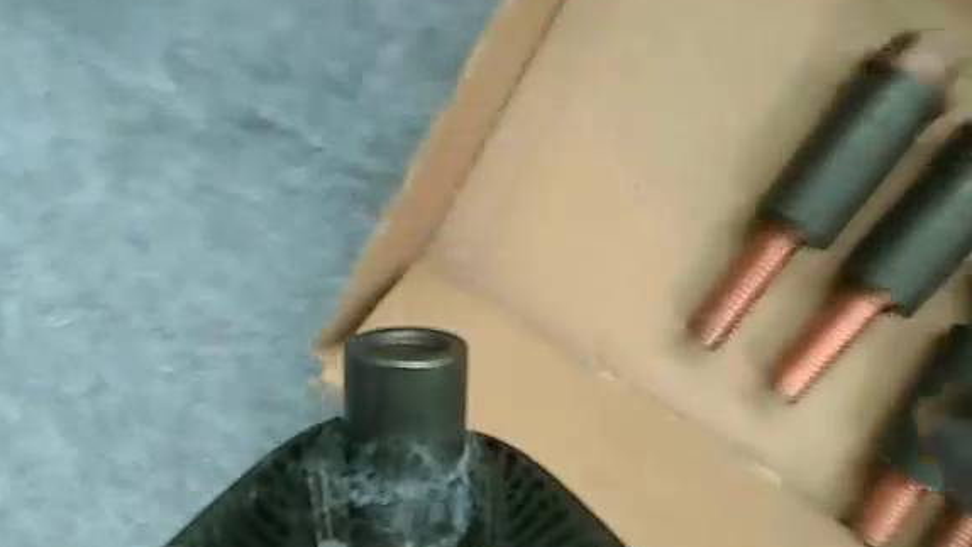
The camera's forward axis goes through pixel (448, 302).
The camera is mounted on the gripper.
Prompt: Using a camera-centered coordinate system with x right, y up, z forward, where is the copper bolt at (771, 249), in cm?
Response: (6.8, 1.1, 16.1)

